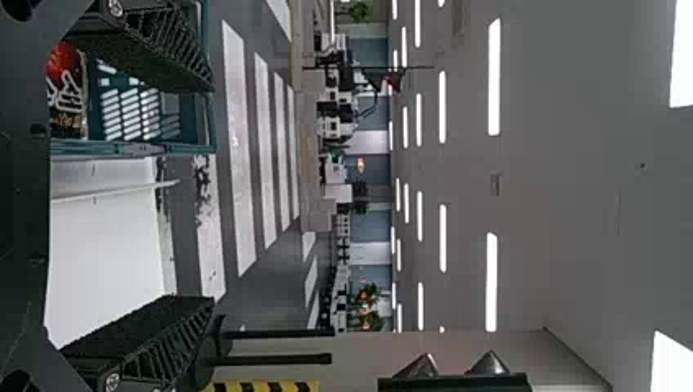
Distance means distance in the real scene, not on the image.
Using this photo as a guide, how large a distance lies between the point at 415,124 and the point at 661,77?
23.625 feet

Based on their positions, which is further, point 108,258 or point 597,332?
point 597,332

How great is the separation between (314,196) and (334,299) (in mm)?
3805

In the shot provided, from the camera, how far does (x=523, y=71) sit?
10.965ft

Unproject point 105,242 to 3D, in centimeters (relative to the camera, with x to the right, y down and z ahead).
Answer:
(-33.8, 6.8, 49.2)

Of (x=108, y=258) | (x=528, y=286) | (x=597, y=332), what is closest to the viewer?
(x=108, y=258)

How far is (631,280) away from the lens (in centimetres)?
207.5

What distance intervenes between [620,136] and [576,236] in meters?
0.815

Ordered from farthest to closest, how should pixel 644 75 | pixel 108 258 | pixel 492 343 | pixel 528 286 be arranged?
1. pixel 528 286
2. pixel 492 343
3. pixel 644 75
4. pixel 108 258

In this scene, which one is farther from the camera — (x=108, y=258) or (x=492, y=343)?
(x=492, y=343)

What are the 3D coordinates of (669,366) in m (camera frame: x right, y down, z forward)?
(1.687, 0.904, 1.844)

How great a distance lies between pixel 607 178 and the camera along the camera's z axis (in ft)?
7.411

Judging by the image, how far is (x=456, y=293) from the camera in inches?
226.47

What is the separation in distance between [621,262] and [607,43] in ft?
4.539

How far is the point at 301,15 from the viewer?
6.493 meters

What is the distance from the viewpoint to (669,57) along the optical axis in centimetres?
179.3

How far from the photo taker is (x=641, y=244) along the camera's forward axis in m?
1.996

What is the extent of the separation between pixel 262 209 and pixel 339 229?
1020.6 centimetres

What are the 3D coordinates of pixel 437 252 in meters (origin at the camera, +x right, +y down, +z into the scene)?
(1.806, 1.160, 7.073)

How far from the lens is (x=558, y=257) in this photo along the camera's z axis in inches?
111.62

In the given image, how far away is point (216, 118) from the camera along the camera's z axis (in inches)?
110.47

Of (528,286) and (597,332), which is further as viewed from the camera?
(528,286)

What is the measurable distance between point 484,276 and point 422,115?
15.694ft
